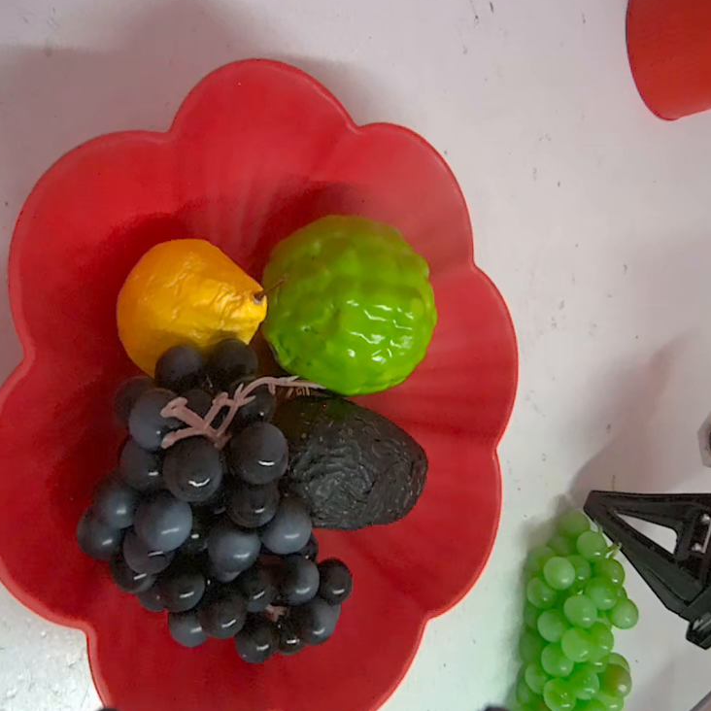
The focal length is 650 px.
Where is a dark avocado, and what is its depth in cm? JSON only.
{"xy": [356, 463], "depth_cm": 26.9}
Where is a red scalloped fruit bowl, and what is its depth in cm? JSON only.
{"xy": [240, 140], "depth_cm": 26.1}
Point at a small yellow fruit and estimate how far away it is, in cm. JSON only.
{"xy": [185, 300], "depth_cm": 23.2}
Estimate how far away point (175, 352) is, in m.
0.23
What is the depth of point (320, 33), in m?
0.33
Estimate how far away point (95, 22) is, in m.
0.26
